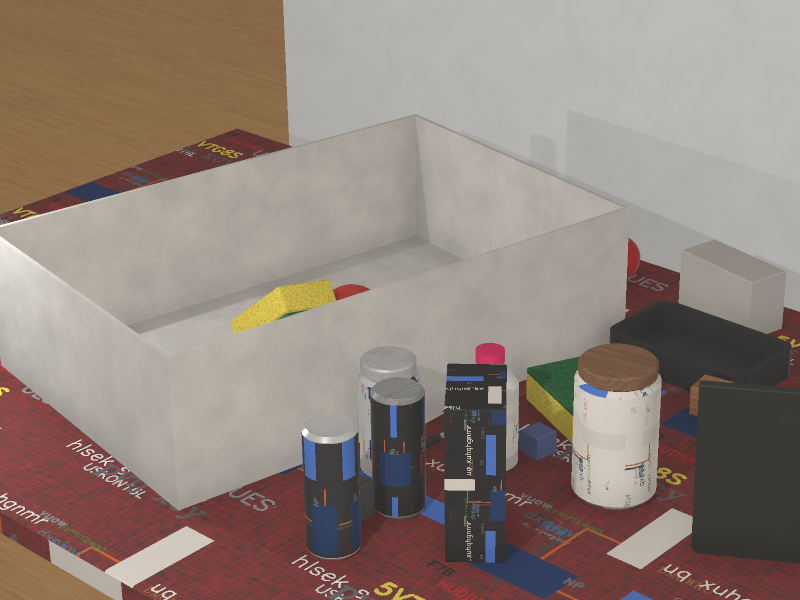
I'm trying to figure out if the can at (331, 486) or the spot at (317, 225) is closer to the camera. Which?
The can at (331, 486)
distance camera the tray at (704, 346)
2.17 m
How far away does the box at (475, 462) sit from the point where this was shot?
1.73 m
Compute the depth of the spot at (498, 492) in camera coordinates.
1.74 m
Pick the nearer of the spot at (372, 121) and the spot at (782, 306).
The spot at (782, 306)
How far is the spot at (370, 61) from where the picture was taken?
2.79 m
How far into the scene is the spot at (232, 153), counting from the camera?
2.76 m
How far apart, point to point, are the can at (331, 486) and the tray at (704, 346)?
0.61 m
